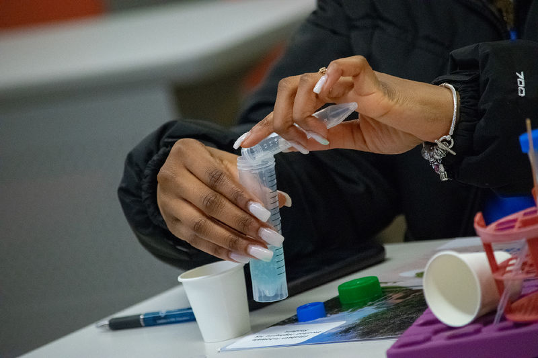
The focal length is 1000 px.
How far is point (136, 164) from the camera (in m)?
1.011
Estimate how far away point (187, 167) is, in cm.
88.9
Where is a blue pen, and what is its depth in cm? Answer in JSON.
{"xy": [148, 319], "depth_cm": 92.0}
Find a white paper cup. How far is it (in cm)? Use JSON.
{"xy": [460, 286], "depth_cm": 66.9}
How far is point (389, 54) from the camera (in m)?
1.126
